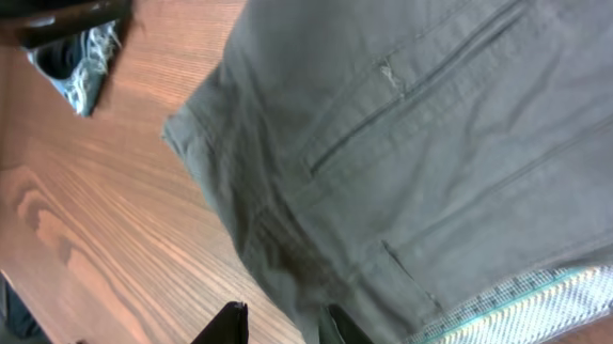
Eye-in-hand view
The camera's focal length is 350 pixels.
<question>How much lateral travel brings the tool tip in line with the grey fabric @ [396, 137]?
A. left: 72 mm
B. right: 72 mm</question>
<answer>B</answer>
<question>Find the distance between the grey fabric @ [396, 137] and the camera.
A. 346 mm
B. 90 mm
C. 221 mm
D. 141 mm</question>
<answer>C</answer>
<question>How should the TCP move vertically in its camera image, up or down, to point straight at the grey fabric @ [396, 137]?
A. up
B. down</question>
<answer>A</answer>
